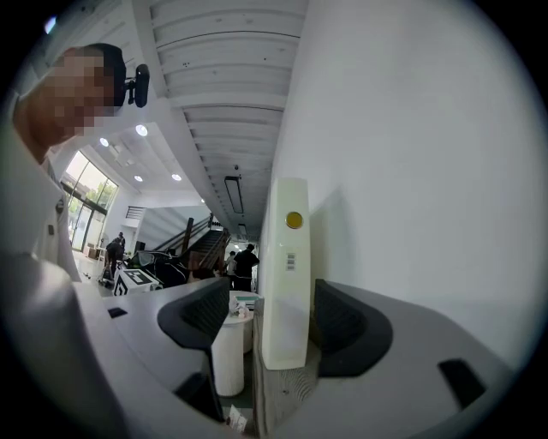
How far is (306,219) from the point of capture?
8.16 inches

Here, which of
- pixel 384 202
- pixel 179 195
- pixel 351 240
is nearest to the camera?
pixel 384 202

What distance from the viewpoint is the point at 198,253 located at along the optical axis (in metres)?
2.12

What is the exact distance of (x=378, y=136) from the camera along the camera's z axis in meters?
0.12

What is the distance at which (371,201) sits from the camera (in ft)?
0.47

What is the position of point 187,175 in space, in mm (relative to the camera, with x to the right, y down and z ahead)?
(-1397, -669, 1799)

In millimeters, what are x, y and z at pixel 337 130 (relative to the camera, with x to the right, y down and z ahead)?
(130, -175, 218)

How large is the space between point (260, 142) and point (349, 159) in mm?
1676

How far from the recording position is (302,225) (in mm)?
203

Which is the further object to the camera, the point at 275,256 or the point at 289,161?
the point at 289,161

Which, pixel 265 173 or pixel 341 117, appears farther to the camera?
pixel 265 173

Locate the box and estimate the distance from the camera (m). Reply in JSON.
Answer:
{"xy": [287, 274], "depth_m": 0.176}

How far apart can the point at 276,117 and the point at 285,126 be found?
0.49 metres

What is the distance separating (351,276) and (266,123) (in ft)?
5.41

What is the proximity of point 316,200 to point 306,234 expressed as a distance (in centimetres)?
14.9

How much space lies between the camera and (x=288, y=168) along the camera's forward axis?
2.257 ft

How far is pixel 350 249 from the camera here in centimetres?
17.8

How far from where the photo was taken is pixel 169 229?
10.477ft
